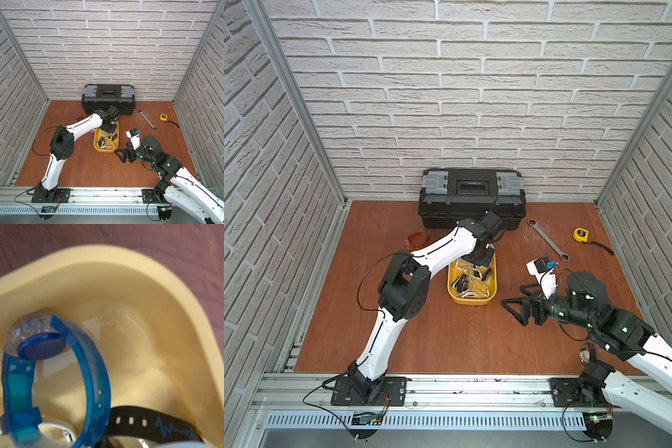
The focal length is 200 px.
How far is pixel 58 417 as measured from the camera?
148mm

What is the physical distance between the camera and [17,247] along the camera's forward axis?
0.484 feet

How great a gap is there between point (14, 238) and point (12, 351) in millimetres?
78

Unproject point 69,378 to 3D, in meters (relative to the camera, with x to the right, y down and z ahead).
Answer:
(-0.031, 0.030, 0.146)

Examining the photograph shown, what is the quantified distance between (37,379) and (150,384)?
84 millimetres

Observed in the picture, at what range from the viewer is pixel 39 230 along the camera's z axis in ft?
0.481

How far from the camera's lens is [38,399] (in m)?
0.148

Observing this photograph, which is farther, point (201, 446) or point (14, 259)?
point (14, 259)

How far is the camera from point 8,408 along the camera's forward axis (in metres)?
0.119

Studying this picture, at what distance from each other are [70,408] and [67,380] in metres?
0.021

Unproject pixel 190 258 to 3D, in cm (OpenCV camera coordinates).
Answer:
(5.4, -4.9, 14.5)

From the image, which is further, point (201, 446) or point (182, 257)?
point (182, 257)

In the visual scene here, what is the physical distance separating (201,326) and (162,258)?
72mm

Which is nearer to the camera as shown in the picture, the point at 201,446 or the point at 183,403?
the point at 201,446

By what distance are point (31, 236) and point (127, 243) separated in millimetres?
68

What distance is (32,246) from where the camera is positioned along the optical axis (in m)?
0.147

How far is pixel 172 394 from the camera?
0.146 meters

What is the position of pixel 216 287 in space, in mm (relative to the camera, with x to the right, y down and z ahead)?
(73, -31, 146)

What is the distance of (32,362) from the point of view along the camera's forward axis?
0.444 feet

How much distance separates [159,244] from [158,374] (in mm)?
86

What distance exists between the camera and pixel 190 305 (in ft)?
0.288
